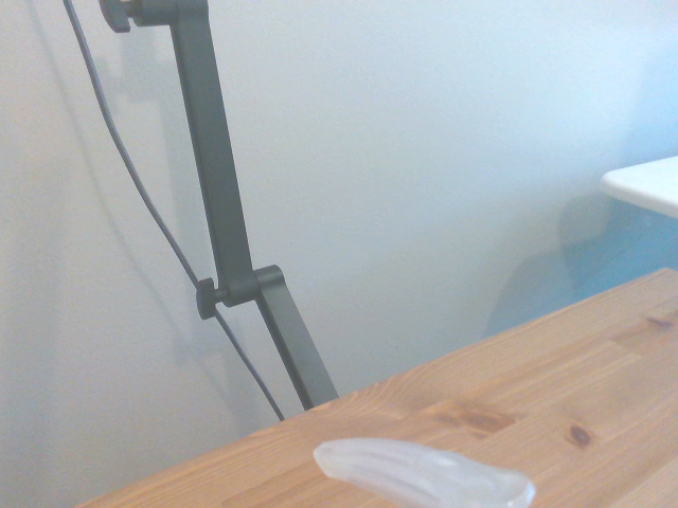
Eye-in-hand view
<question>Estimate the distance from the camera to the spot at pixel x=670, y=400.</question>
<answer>about 17.5 in</answer>
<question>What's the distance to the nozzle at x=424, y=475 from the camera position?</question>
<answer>about 14.5 in</answer>
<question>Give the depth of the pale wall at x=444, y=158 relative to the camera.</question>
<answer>about 29.9 in</answer>
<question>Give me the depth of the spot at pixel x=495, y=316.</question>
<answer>about 36.9 in</answer>
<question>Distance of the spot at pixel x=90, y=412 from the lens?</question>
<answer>about 24.7 in</answer>
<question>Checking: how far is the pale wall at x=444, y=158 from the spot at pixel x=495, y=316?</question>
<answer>about 11.4 in</answer>
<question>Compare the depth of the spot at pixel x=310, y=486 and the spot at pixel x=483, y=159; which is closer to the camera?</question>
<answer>the spot at pixel x=310, y=486</answer>
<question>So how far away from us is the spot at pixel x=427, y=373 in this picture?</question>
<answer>about 18.2 in</answer>
